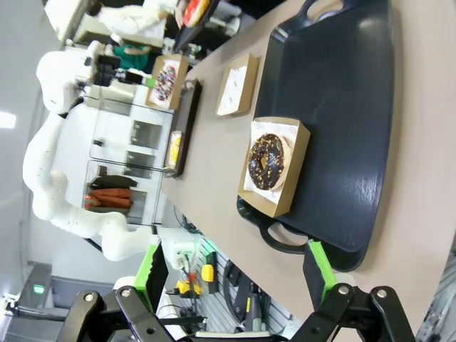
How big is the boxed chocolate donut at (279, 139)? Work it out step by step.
True size ≈ 15.2 cm
Edges: (263, 212), (283, 117)
Apparent size = √((283 - 263)² + (212 - 117)²) = 97 px
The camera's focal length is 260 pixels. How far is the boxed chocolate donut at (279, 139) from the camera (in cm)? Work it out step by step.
Distance = focal length × true size / apparent size = 260 × 15.2 / 97 = 40.7 cm
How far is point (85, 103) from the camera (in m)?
3.859
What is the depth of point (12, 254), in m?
2.846
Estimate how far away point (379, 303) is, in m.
0.078
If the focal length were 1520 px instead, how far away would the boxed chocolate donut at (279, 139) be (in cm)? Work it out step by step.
Distance = focal length × true size / apparent size = 1520 × 15.2 / 97 = 238.2 cm
